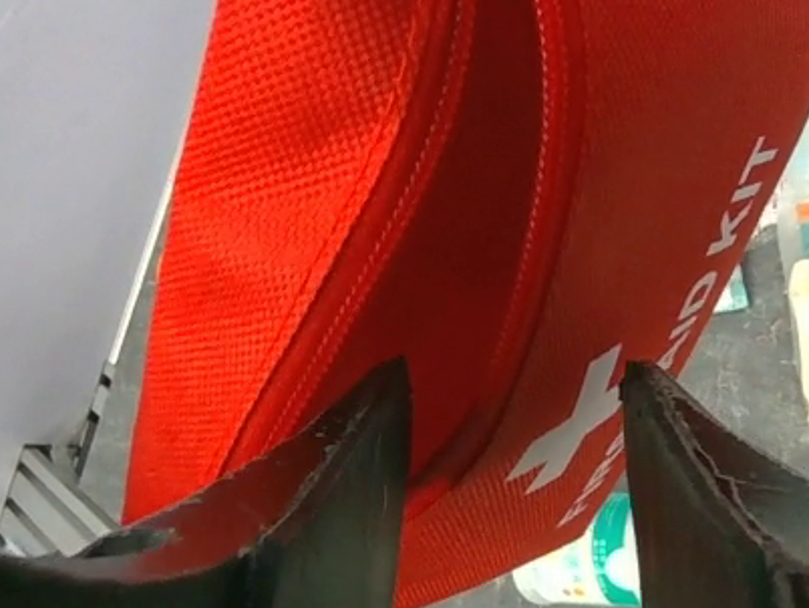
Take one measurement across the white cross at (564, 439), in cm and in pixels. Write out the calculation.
Real size ≈ 2.7 cm
Edges: (525, 492), (613, 375)
Size in the image = √((613 − 525)² + (492 − 375)²) = 146 px
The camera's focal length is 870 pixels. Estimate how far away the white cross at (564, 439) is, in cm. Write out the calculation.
Depth = focal length × real size ÷ size in the image = 870 × 2.7 ÷ 146 = 16.1 cm
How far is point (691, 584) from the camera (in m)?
0.075
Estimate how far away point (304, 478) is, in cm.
9.3
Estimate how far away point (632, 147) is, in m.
0.125
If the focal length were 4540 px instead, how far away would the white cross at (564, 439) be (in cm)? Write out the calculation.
Depth = focal length × real size ÷ size in the image = 4540 × 2.7 ÷ 146 = 84.0 cm
